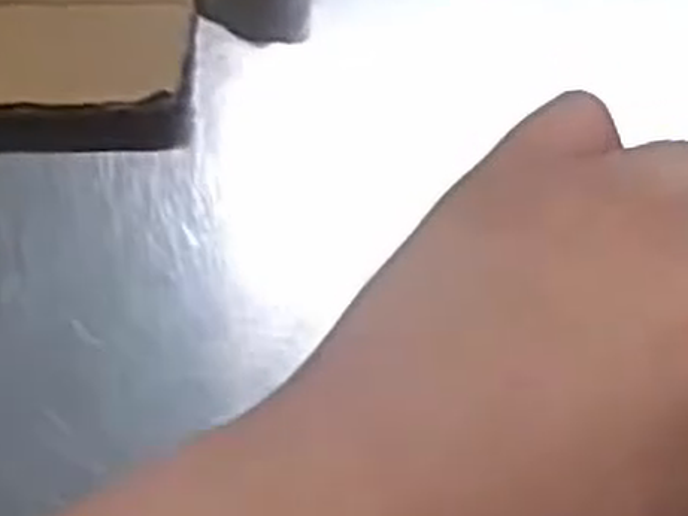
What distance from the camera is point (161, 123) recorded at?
0.289m

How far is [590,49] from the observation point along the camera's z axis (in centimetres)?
28.6

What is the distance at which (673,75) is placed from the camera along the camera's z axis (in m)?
0.278

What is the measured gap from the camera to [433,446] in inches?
8.33

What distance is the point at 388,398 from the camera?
0.216 m
